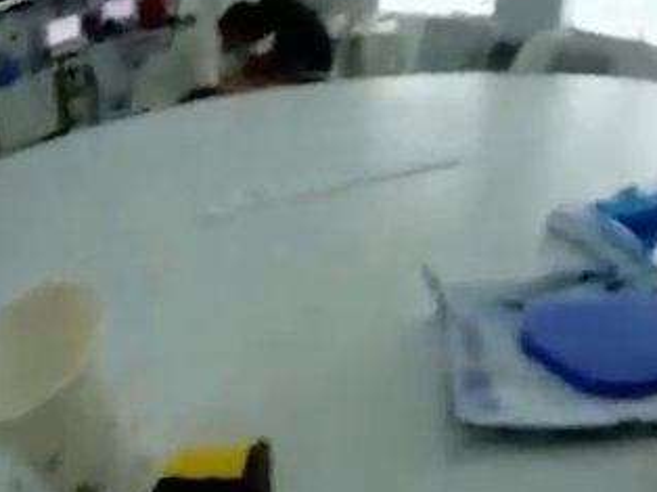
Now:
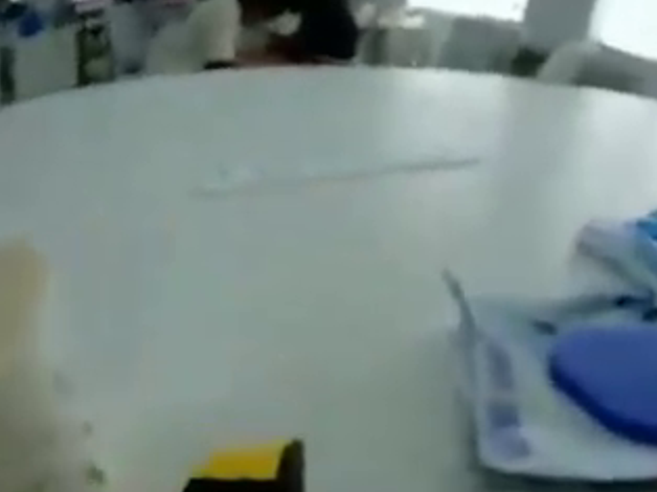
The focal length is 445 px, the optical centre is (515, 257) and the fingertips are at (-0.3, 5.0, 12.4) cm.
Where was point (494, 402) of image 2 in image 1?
[467, 371]
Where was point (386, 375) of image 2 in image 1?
[377, 360]
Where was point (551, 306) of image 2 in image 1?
[518, 286]
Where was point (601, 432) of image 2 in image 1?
[567, 389]
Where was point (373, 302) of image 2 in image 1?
[363, 300]
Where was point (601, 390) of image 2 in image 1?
[567, 354]
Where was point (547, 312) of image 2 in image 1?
[515, 292]
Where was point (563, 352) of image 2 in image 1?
[531, 325]
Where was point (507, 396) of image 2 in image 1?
[479, 365]
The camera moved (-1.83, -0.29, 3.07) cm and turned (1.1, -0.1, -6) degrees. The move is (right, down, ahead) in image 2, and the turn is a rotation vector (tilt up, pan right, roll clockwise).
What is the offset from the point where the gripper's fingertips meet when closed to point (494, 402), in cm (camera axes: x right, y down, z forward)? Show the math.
Same point in image 1: (467, 371)
Lens distortion: small
Without the rotation = (467, 371) rotated by (-1.1, 0.1, 6) degrees = (455, 374)
Shift in x = 455 − 494 = -39 px
Pixels from centre = 455 − 515 = -60 px
Depth = (focal length × move right − pixels from centre × move ahead) / shift = (445 × (-1.83) − (-60) × 3.07) / (-39) = (-814.35 − (-184.2)) / (-39) = -630.15 / (-39) = 16.2 cm
Right of the camera ≈ -0.8 cm
Down from the camera ≈ 5.5 cm
Offset = (right, down, depth) − fingertips = (-0.8, 5.5, 16.2) − (-0.3, 5.0, 12.4) = (-0.5, 0.5, 3.8) cm
Between the fingers? no
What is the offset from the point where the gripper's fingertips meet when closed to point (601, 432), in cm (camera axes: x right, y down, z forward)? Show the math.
Same point in image 1: (567, 389)
Lens distortion: too large to triangulate
Depth ≈ 17.1 cm
Right of the camera ≈ 3.5 cm
Down from the camera ≈ 7.2 cm
Offset = (right, down, depth) − fingertips = (3.5, 7.2, 17.1) − (-0.3, 5.0, 12.4) = (3.8, 2.2, 4.7) cm
Between the fingers? no
